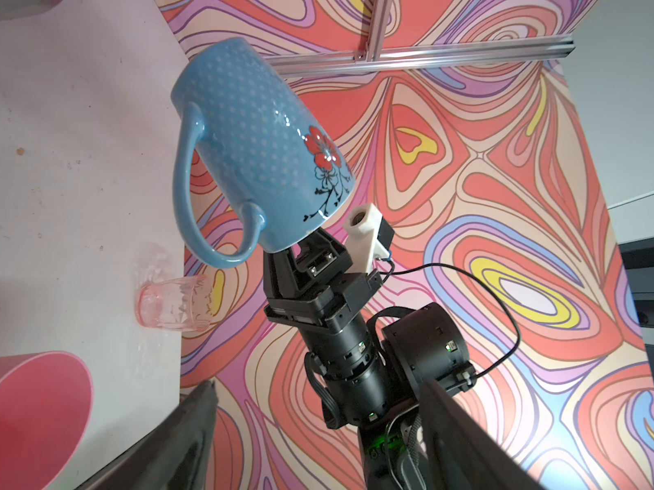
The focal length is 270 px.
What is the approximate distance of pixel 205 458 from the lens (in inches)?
3.36

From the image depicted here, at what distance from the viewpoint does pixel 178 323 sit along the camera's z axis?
39.4cm

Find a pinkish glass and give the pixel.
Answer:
(173, 307)

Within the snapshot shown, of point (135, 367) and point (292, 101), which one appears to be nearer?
point (292, 101)

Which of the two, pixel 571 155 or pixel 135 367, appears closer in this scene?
pixel 135 367

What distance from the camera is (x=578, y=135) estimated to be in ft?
2.20

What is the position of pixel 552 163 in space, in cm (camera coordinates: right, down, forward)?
(52.5, -17.9, 65.6)

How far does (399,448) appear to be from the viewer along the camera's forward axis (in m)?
0.23

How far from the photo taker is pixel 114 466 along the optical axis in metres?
0.35

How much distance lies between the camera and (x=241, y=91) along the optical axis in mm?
142

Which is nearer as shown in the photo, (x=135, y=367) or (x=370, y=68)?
(x=135, y=367)

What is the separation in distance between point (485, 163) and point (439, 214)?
0.17 meters

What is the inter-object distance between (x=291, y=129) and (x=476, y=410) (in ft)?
2.10

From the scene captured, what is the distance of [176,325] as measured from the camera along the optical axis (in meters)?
0.40

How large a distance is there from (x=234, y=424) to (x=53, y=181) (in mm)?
502

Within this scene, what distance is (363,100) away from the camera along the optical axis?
69.3cm

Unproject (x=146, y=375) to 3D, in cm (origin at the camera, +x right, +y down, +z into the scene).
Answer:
(-28.1, 18.9, 41.7)

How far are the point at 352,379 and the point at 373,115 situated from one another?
0.61m
